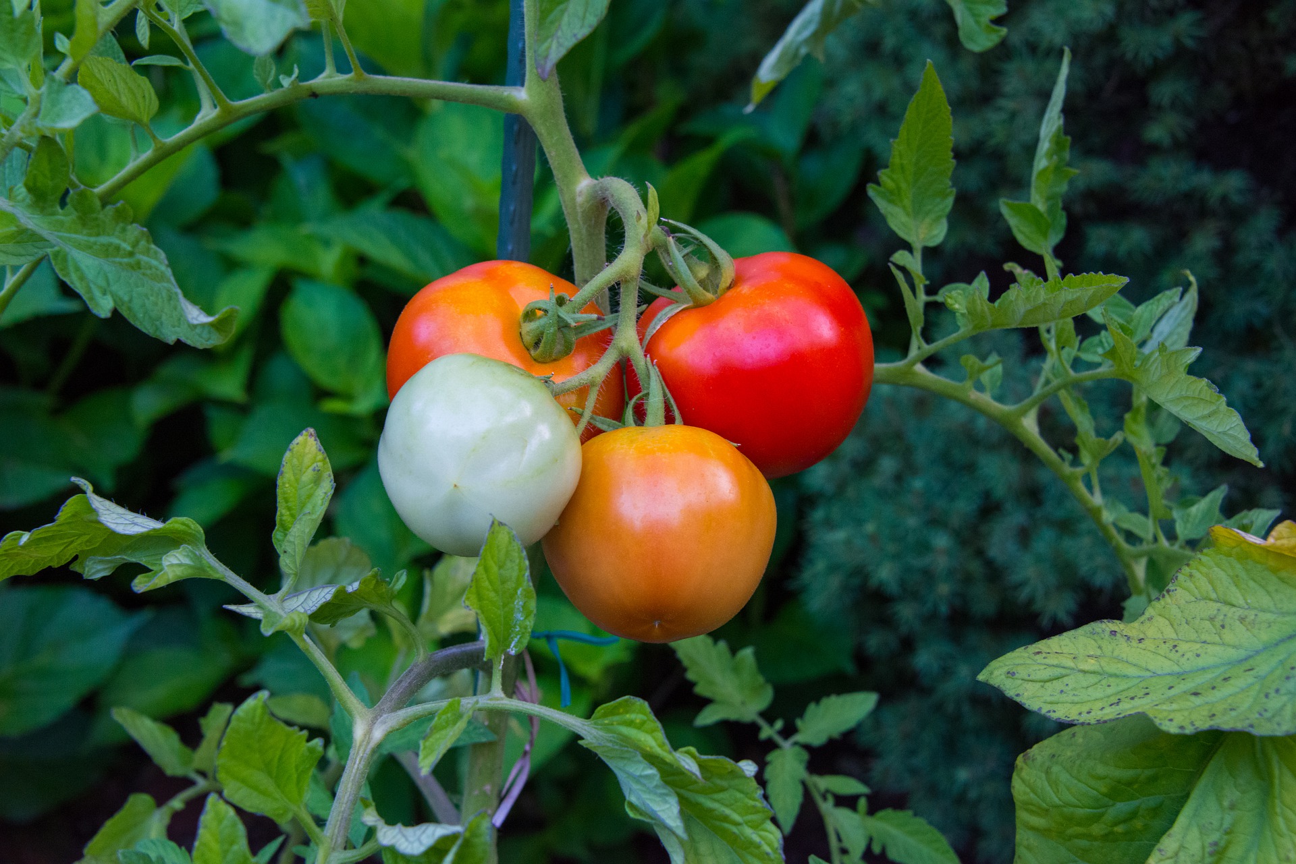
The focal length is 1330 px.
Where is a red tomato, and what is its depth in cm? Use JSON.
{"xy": [770, 361], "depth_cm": 40.9}
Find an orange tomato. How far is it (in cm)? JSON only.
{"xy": [494, 330], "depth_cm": 39.8}
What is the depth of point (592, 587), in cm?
37.4
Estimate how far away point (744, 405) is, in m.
0.413
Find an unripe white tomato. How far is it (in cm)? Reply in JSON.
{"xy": [477, 452], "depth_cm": 34.6}
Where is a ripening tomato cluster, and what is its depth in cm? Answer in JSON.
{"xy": [632, 478], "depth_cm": 36.5}
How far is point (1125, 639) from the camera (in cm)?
36.5
